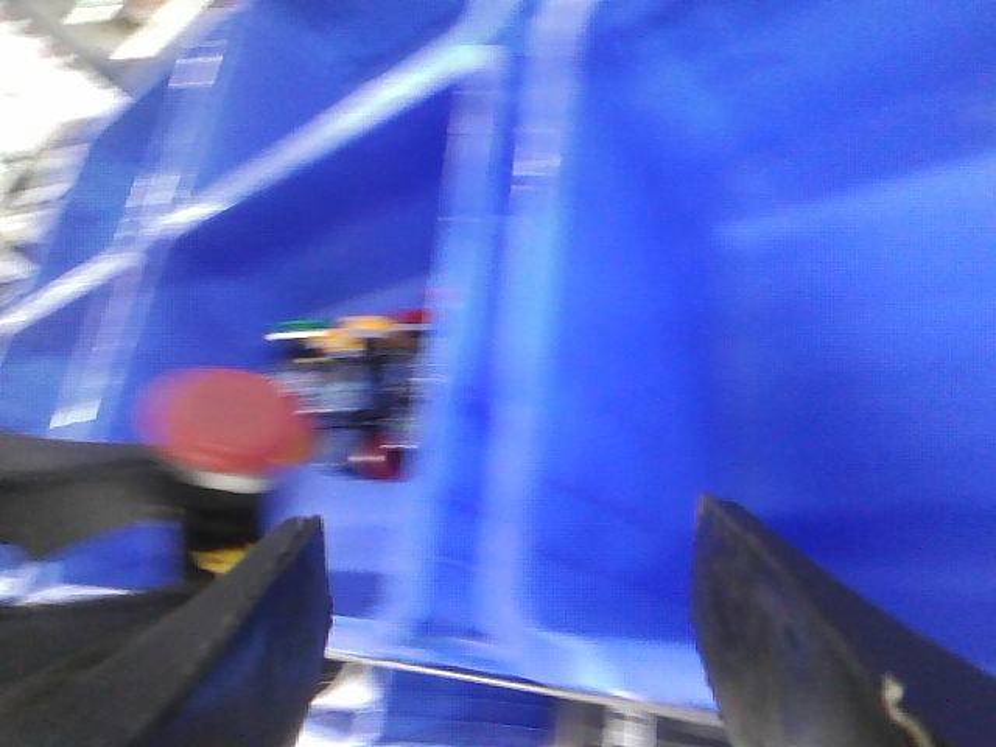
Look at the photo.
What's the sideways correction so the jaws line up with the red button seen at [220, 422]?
7.2 cm left

